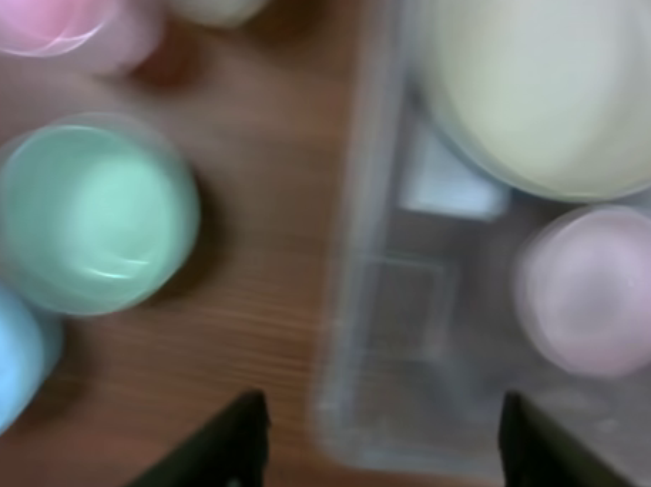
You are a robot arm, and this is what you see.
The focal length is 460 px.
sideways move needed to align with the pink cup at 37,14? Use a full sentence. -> The left/right gap between the gripper fingers and the pink cup at 37,14 measures 20.2 centimeters left.
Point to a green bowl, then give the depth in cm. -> 87,214, 33.2 centimeters
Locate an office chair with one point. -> I can't answer that: there isn't an office chair in the photo.
